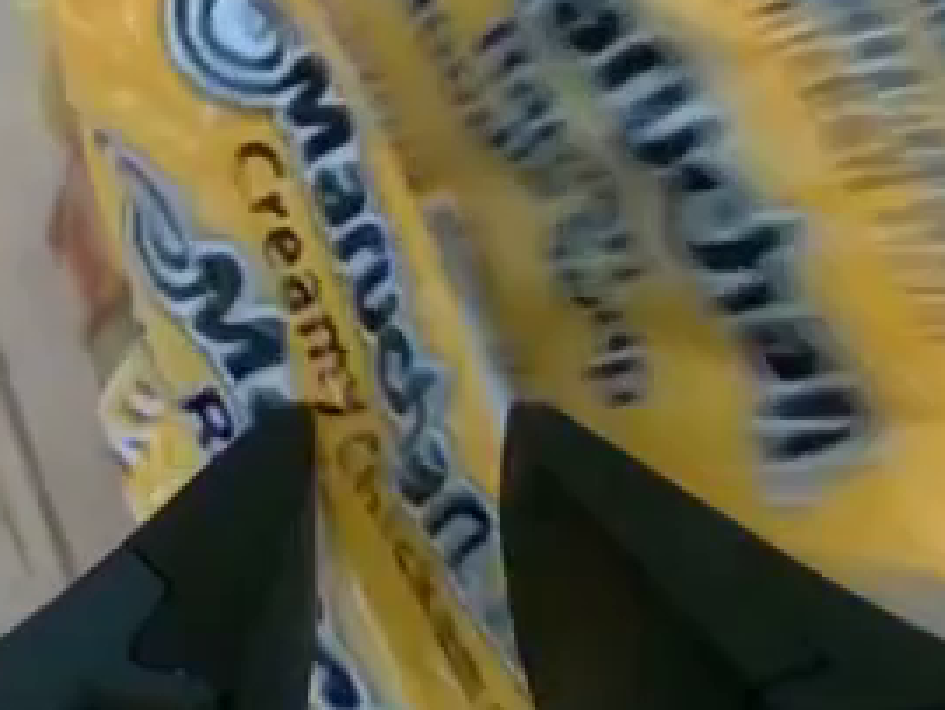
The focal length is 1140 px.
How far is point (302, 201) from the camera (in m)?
0.11
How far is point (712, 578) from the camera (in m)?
0.07
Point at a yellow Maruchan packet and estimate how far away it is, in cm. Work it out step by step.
Location: (257, 201)
Endpoints: (189, 435), (460, 320)
Size in pixels = √((460 − 189)² + (435 − 320)²) = 294 px
Physical size ≈ 3.0 cm
Distance = focal length × physical size ÷ size in pixels = 1140 × 3.0 ÷ 294 = 11.6 cm
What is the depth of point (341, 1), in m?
0.16
